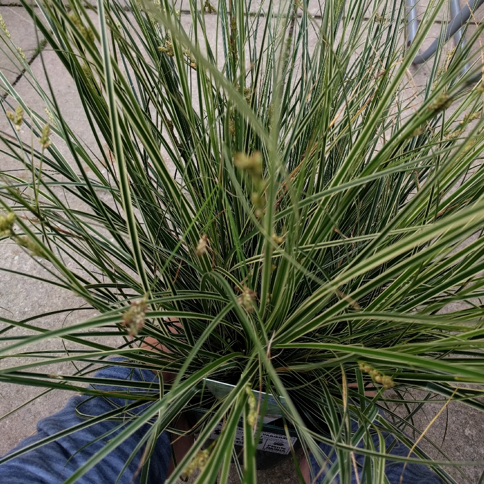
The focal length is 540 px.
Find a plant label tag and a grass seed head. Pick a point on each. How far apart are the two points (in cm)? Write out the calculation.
Plant label tag: pixel (264, 440), depth ≈ 59.3 cm
Grass seed head: pixel (135, 317), depth ≈ 32.3 cm
Gap across the image ≈ 19.4 cm
Depth gap = 59.3 - 32.3 = 27.0 cm
Total distance = √(gap across the image² + depth gap²) = √(19.4² + 27.0²) = 33.2 cm
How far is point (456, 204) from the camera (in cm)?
55.8
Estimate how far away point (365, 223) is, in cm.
61.9
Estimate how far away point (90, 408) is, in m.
0.599
